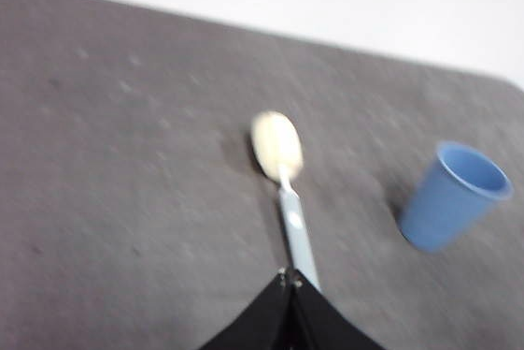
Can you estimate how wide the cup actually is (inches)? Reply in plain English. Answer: Something like 2.8 inches.
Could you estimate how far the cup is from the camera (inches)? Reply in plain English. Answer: The cup sits about 17.1 inches away.
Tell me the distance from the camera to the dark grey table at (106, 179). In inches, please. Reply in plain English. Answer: It's 16.0 inches away.
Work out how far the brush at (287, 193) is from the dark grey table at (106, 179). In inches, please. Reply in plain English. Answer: Close to 7.0 inches.
